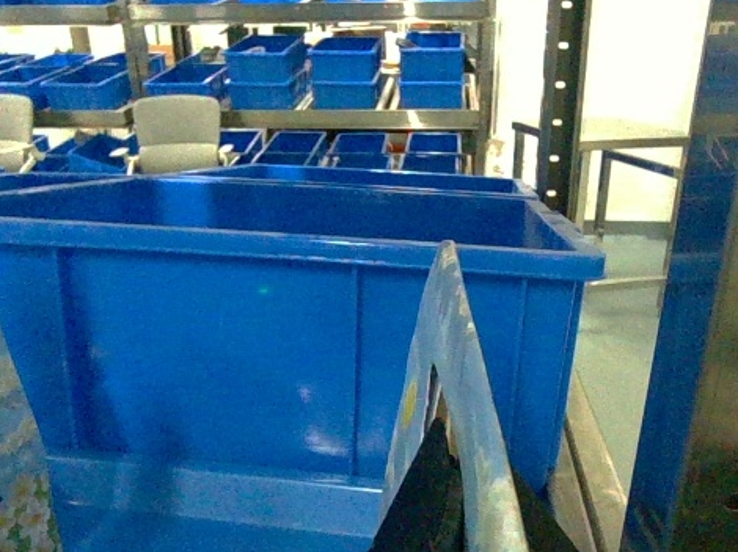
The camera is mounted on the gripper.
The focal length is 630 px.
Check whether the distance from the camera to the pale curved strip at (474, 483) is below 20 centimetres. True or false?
True.

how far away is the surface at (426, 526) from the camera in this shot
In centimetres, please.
7.1 centimetres.

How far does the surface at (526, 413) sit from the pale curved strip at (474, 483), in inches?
13.1 inches.

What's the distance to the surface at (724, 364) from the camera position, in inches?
8.2 inches.

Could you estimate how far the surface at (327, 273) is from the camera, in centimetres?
36.3 centimetres.

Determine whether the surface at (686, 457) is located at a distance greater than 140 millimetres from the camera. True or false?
True.

